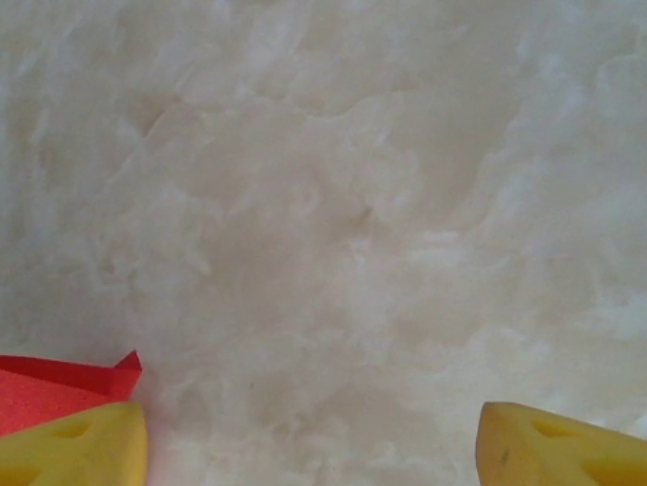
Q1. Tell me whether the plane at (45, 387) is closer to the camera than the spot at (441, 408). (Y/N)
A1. N.

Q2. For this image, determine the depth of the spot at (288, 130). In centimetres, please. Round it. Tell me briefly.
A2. The distance from the camera to the spot at (288, 130) is 24cm.

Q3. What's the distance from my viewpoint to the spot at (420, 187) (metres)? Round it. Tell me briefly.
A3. The spot at (420, 187) lies at roughly 0.21m from the camera.

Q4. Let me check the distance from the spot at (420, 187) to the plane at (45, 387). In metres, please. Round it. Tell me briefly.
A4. The real-world distance between the spot at (420, 187) and the plane at (45, 387) is approximately 0.19m.

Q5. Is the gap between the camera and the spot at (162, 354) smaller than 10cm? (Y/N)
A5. N.

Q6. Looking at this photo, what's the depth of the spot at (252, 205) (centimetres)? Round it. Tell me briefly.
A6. The range from the camera to the spot at (252, 205) is 25cm.

